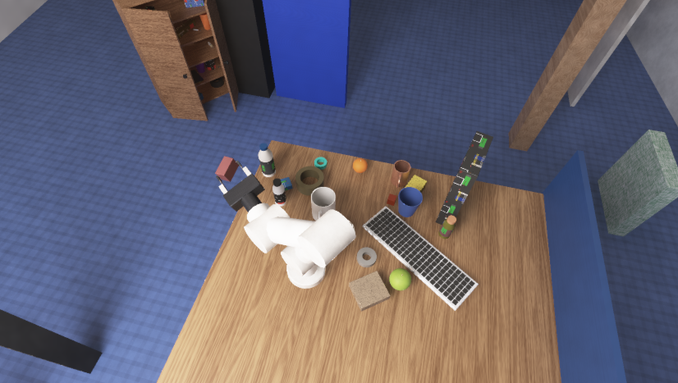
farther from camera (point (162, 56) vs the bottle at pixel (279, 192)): point (162, 56)
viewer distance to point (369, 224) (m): 1.4
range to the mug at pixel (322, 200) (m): 1.4
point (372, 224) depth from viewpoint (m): 1.4
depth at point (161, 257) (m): 2.1
